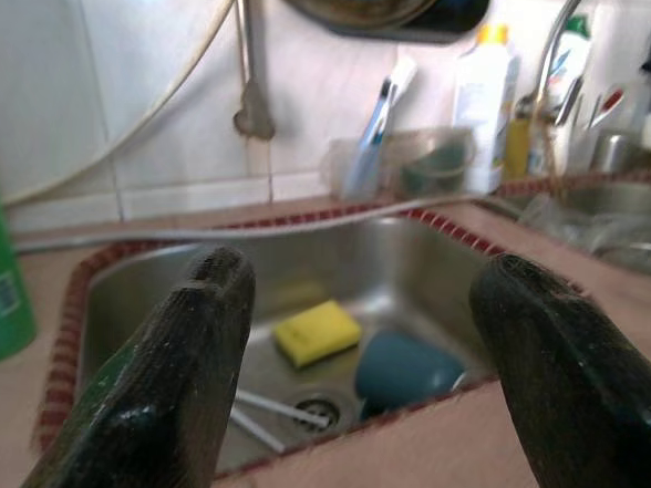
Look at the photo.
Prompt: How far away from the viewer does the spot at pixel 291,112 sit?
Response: Approximately 0.578 meters.

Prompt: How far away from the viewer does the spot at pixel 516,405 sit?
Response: Approximately 0.083 meters.

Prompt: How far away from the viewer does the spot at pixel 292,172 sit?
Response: Approximately 0.611 meters.

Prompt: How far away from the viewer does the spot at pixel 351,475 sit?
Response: Approximately 0.218 meters.

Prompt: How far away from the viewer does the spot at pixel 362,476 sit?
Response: Approximately 0.217 meters.

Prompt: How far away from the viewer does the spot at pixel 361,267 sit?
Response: Approximately 0.595 meters.

